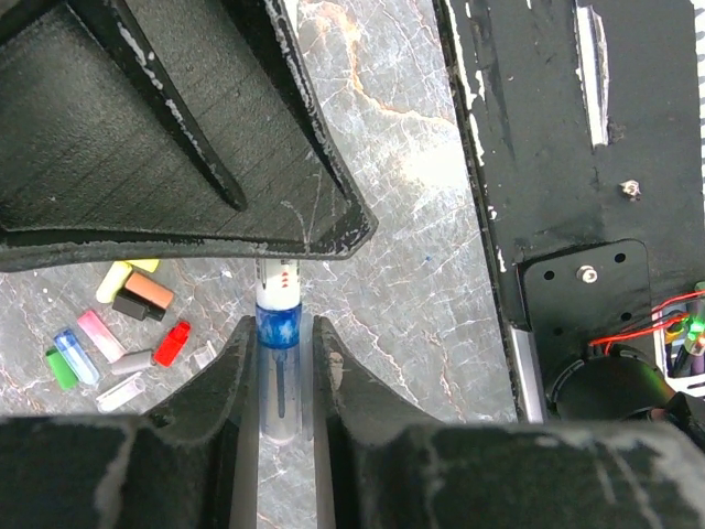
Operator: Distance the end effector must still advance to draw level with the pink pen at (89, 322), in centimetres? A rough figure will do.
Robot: 10
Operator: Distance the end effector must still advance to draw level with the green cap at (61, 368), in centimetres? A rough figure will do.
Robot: 8
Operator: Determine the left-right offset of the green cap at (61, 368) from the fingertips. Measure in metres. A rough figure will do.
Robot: left 0.17
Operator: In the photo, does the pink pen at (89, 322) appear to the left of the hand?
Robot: yep
